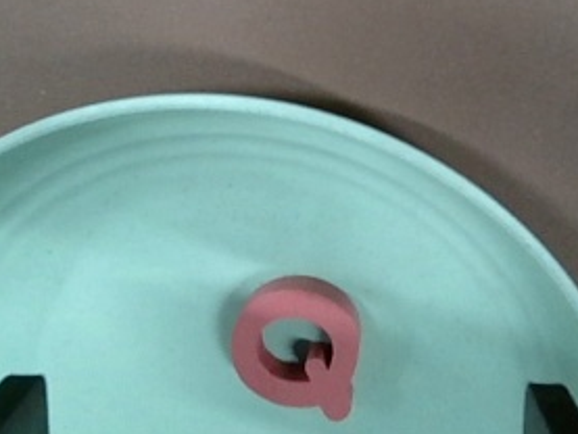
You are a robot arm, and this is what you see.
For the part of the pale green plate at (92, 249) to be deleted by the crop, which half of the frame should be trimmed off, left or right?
Left.
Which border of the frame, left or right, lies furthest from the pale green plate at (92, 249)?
Right.
